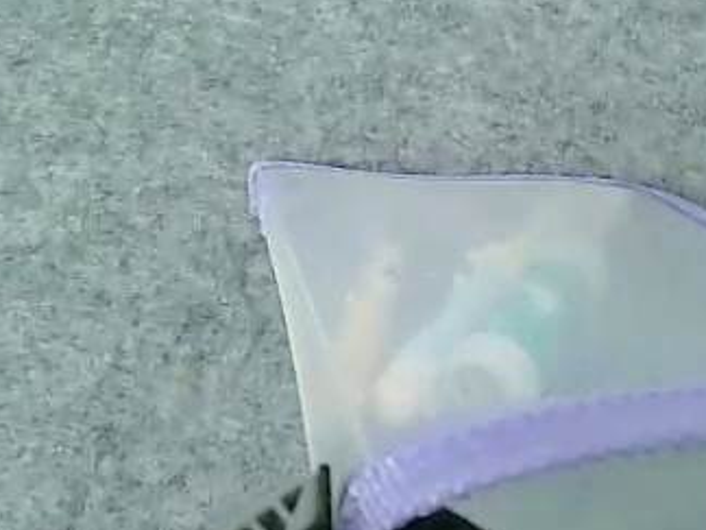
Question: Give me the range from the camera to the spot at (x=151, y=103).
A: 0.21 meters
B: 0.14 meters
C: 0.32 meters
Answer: C

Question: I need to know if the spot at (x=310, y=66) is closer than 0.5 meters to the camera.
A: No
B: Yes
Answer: B

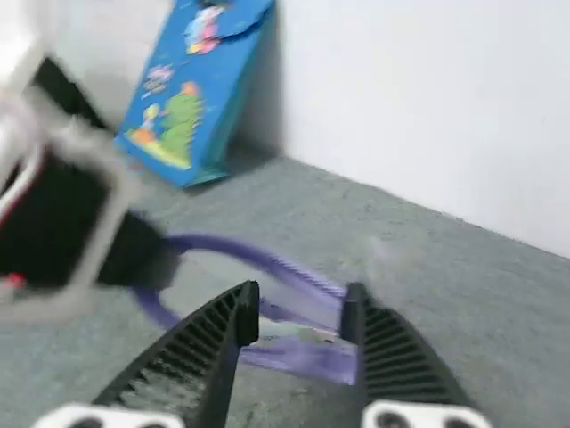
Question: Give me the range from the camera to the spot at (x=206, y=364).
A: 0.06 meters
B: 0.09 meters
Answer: B

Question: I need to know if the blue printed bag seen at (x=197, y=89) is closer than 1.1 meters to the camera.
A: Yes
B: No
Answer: A

